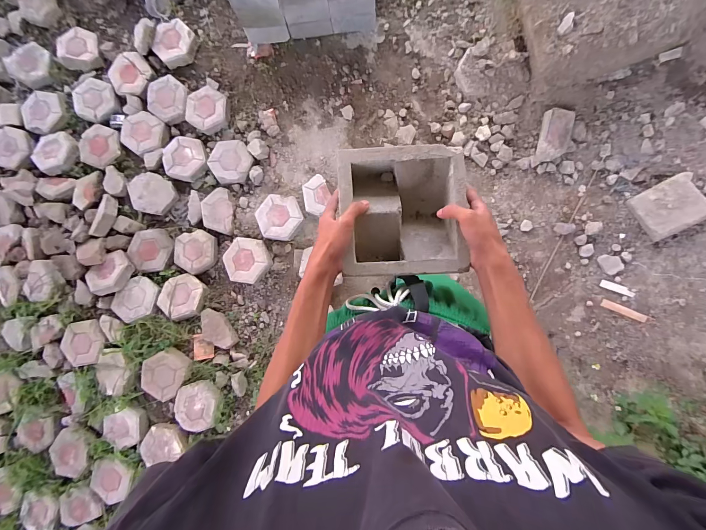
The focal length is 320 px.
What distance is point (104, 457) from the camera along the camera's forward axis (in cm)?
134.8

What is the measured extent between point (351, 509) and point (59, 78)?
220.0 cm

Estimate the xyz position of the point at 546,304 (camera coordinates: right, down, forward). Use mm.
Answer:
(853, 172, 1421)

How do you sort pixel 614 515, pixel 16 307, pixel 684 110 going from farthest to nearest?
pixel 16 307, pixel 684 110, pixel 614 515

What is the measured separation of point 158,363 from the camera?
1.347 meters

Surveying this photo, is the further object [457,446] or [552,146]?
[552,146]

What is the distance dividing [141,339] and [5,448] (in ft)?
2.330

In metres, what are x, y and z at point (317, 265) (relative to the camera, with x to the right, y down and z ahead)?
(-0.052, 0.000, 0.463)

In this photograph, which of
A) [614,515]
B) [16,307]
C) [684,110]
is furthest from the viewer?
[16,307]

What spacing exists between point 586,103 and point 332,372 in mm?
1627

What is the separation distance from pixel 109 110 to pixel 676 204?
8.098 feet

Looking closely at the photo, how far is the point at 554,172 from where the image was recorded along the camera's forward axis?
139.9 centimetres

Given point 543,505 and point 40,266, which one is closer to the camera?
point 543,505

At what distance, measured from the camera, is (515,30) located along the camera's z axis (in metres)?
1.347

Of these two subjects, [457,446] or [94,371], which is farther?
[94,371]

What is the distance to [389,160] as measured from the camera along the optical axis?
50.7cm

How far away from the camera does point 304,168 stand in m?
1.500

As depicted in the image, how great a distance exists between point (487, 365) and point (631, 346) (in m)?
1.369

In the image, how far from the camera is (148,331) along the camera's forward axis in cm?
140.2

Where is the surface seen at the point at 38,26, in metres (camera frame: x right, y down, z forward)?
(-1.534, -1.159, 1.569)

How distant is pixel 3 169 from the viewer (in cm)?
150.6

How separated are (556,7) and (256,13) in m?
1.172

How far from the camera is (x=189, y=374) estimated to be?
1362 mm
